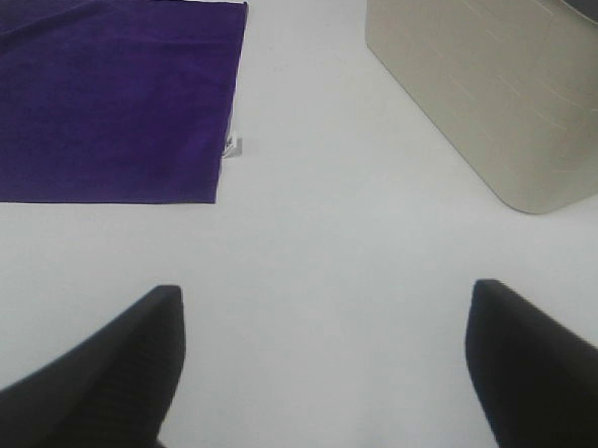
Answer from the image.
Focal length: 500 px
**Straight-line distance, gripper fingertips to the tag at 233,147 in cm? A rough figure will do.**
~38 cm.

